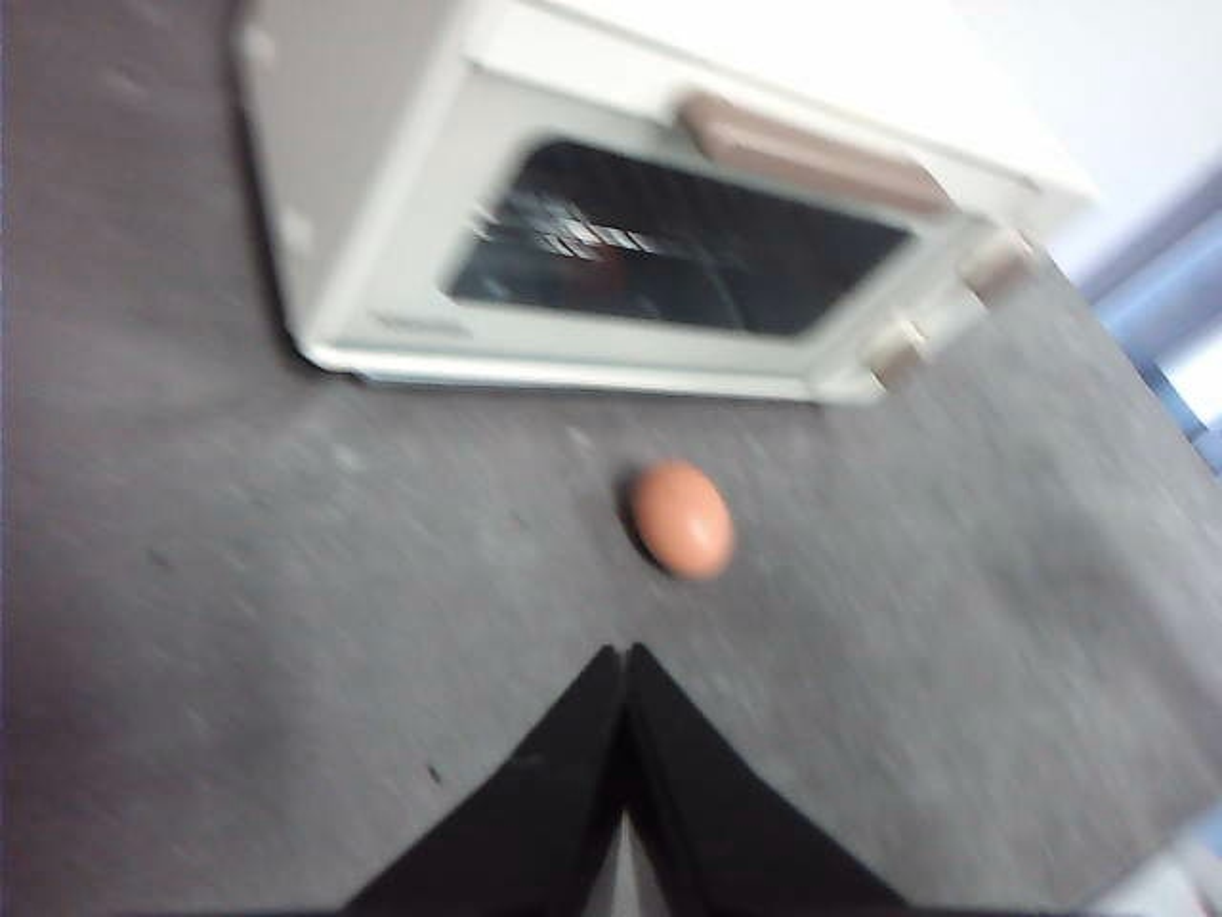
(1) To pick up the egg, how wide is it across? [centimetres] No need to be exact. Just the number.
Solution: 5
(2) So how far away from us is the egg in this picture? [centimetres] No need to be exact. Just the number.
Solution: 41
